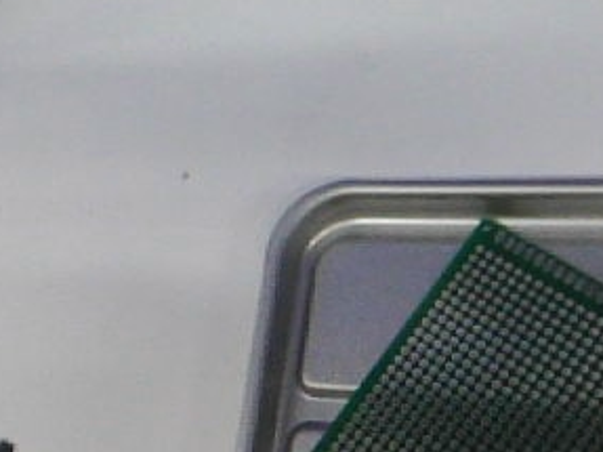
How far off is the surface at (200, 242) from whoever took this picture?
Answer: 0.257 m
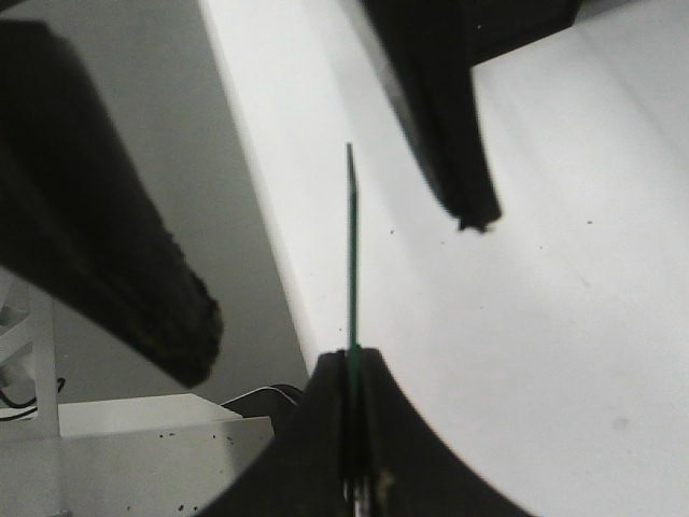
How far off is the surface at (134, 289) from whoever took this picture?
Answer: 0.086 m
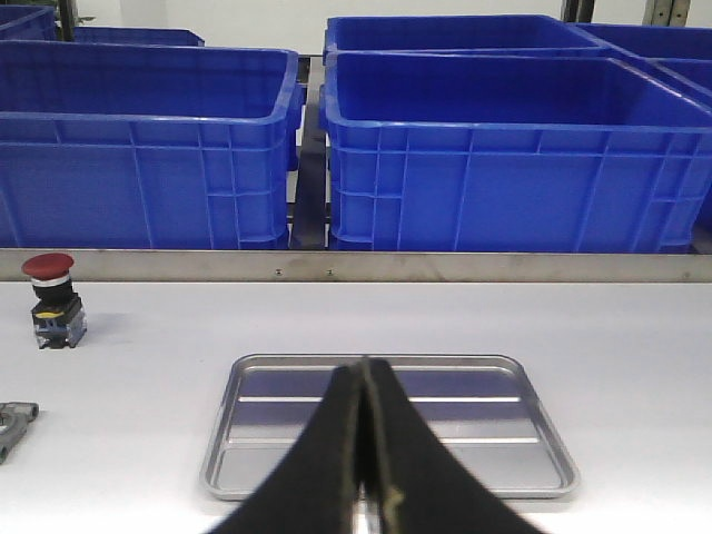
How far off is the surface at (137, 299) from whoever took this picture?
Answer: 0.563 m
